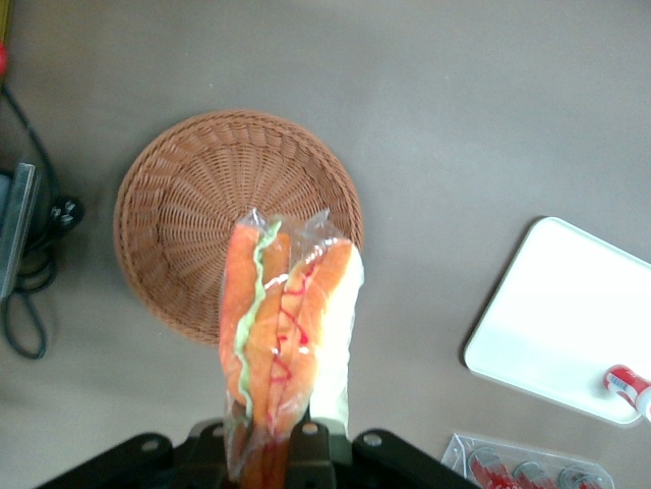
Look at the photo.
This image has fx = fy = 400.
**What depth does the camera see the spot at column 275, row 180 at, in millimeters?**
Looks like 494mm.

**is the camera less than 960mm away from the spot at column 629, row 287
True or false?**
True.

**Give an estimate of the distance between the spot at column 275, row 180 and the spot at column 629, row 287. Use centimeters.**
Around 58.0cm.

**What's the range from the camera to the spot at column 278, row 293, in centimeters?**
Roughly 14.5cm from the viewpoint.

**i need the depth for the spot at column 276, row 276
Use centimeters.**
It's roughly 15.4cm from the lens.

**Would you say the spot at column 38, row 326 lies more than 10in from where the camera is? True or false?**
True.

